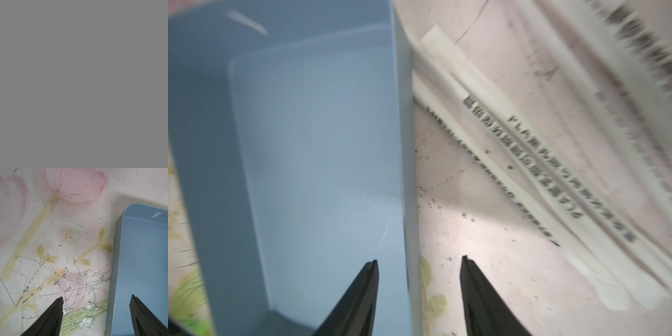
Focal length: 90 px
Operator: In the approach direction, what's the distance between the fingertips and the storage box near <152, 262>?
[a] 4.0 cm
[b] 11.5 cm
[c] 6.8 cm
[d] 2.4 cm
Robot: b
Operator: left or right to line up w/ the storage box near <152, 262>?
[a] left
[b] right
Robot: b
